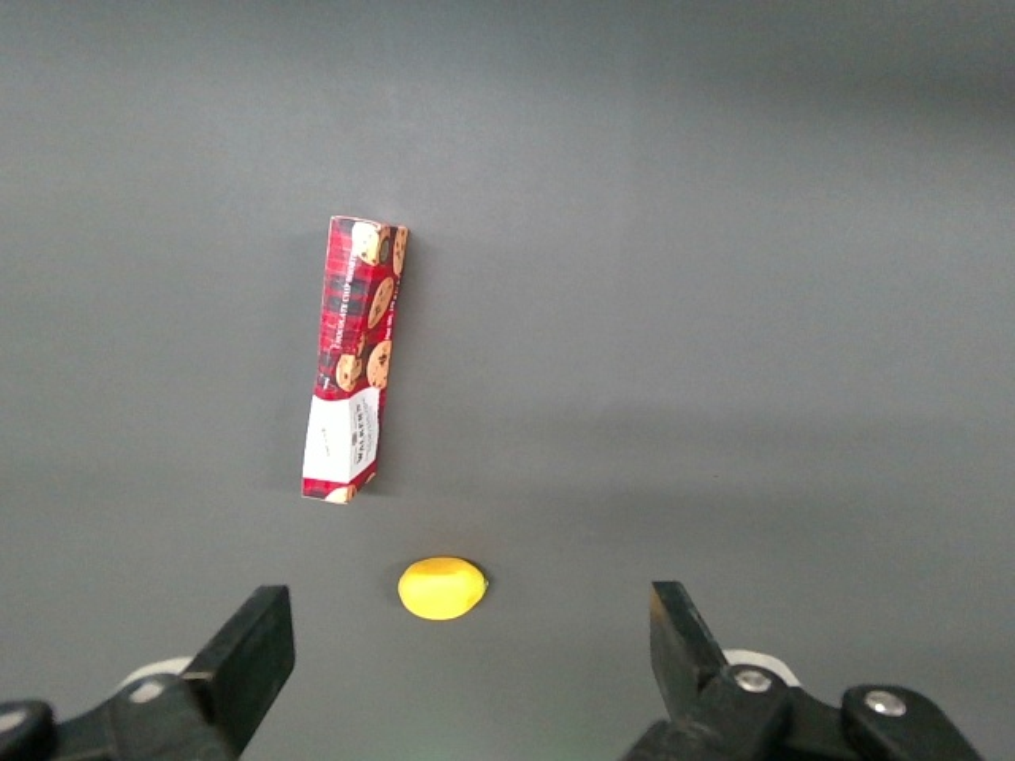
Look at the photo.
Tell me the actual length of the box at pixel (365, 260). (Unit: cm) 22.7 cm
